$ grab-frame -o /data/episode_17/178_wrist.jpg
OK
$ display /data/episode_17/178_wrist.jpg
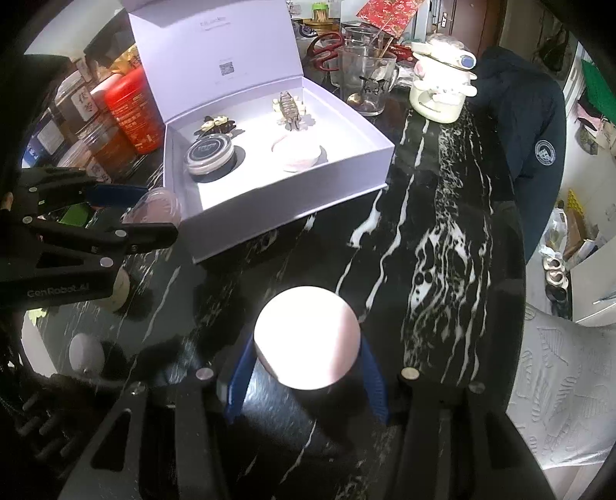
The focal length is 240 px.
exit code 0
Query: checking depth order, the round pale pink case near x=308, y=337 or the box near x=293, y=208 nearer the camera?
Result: round pale pink case
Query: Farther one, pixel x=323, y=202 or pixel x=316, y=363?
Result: pixel x=323, y=202
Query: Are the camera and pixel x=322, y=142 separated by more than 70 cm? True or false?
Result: false
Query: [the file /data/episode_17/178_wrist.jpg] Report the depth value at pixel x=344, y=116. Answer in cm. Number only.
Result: 25.3
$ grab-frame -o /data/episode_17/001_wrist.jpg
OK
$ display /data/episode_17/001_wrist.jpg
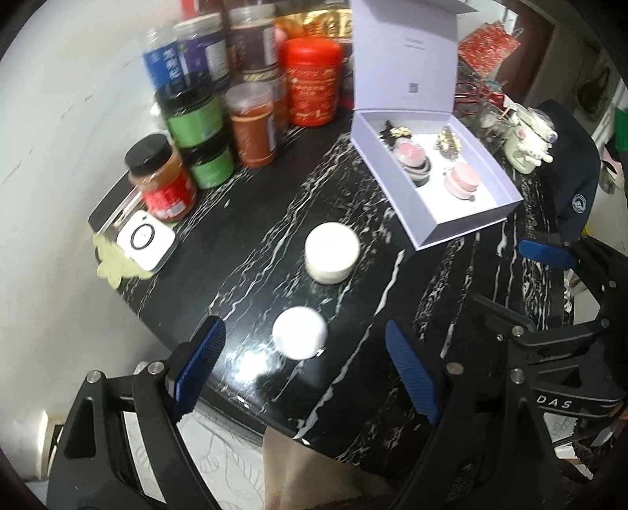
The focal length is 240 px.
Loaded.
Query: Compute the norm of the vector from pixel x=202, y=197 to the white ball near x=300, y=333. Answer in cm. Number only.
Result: 23.8
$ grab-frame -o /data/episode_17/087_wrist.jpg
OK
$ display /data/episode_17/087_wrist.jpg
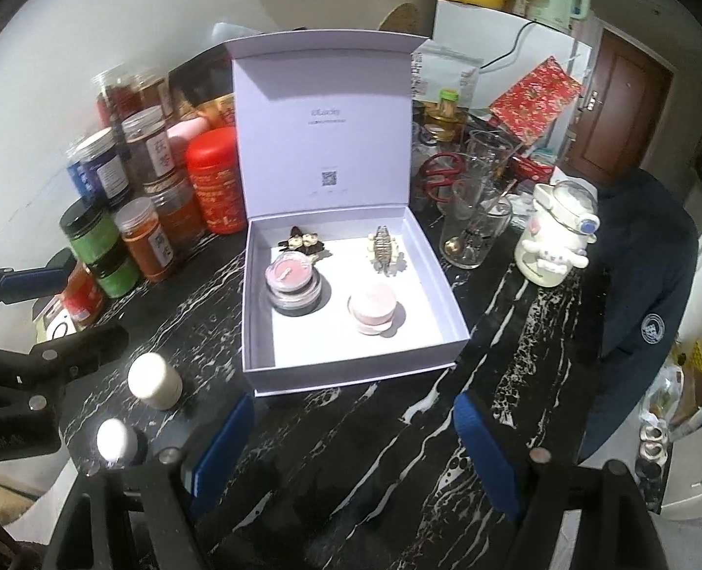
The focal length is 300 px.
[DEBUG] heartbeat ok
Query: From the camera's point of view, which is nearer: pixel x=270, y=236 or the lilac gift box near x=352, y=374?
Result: lilac gift box near x=352, y=374
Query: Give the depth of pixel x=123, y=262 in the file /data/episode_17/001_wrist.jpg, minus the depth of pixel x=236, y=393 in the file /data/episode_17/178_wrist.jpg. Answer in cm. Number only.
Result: 18.9
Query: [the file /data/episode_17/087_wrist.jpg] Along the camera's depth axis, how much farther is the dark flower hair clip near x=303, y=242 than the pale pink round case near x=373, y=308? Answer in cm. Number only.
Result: 6.5
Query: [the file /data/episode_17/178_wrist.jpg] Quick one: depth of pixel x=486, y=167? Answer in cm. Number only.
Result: 26.7
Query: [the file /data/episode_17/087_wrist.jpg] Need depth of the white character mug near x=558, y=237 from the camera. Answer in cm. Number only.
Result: 33.9
